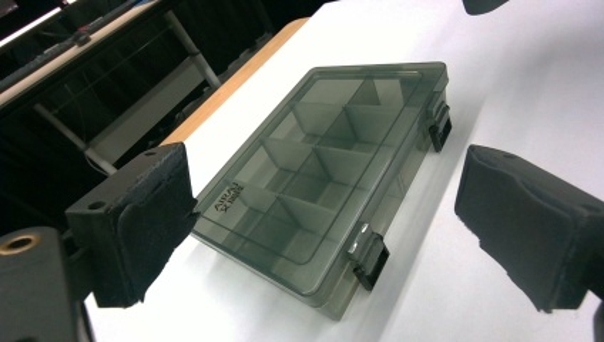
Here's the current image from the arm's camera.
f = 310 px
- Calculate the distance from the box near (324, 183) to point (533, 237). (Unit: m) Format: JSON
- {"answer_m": 0.186}
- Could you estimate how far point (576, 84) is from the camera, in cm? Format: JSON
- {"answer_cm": 22.9}
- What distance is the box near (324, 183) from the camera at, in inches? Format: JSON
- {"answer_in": 10.0}
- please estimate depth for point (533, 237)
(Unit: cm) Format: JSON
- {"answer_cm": 7.1}
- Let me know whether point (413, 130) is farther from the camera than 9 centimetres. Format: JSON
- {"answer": true}
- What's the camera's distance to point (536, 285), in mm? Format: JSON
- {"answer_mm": 71}
